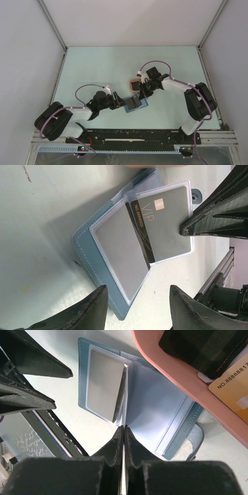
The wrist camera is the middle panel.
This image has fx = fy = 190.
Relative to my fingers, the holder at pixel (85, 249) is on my left.
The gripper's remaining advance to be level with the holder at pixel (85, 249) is 0.9 in.
